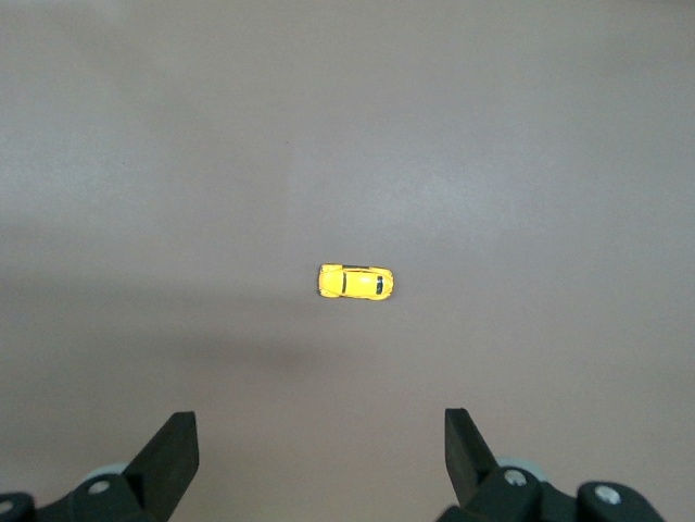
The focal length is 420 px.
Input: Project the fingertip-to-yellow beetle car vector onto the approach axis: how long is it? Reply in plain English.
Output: About 41.3 cm along the axis.
